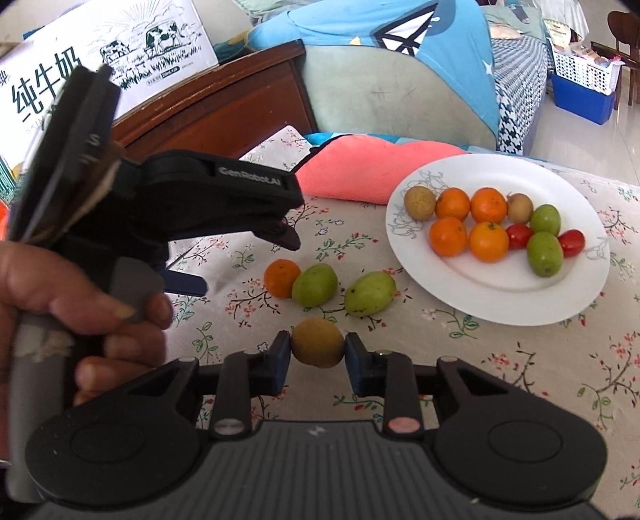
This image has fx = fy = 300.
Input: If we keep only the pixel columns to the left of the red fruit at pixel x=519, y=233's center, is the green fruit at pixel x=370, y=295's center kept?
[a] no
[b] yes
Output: b
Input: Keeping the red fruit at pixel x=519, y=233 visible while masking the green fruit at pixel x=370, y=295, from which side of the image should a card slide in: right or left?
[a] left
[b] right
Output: a
